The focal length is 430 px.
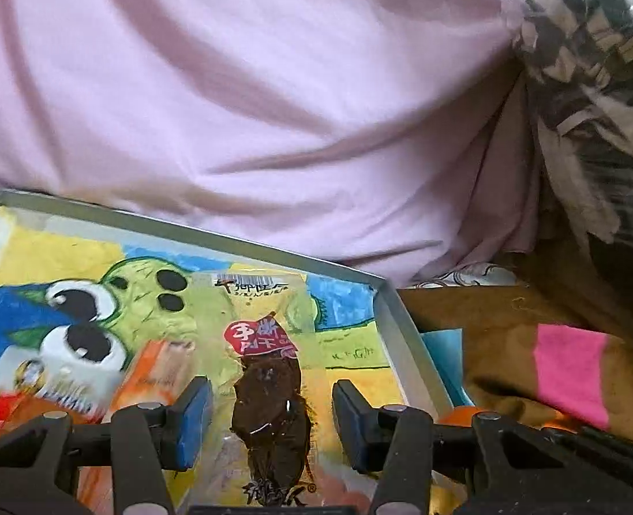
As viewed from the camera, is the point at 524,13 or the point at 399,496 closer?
the point at 399,496

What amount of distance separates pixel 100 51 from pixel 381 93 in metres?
0.247

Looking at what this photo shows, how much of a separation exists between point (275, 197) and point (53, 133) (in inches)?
7.35

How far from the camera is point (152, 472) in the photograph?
68 millimetres

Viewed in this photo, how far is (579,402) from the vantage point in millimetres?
298

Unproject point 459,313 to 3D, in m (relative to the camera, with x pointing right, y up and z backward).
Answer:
(0.126, -0.048, -0.363)

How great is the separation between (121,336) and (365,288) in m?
0.220

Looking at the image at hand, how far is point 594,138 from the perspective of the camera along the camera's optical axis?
0.330 m

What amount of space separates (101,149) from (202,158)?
78 mm

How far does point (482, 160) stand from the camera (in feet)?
1.661

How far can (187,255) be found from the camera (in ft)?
1.104

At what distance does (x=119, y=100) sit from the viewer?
11.02 inches

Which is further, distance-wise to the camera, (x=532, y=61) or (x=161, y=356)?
(x=532, y=61)

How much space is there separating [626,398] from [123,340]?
1.418 feet

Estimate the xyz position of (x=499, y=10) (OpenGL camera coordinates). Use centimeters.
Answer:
(20.7, 27.2, -38.8)

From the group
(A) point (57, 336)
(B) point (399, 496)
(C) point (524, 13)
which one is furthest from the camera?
(C) point (524, 13)

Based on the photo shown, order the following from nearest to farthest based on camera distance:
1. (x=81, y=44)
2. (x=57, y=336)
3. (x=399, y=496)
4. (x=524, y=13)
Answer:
(x=399, y=496) → (x=57, y=336) → (x=81, y=44) → (x=524, y=13)

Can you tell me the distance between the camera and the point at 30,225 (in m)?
0.282

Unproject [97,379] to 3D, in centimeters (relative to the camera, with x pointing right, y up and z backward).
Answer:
(-12.6, -7.0, -22.0)

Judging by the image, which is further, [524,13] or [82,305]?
[524,13]

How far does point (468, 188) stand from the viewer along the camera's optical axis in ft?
1.613

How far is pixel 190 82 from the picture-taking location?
310mm

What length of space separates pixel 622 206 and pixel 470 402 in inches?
9.76
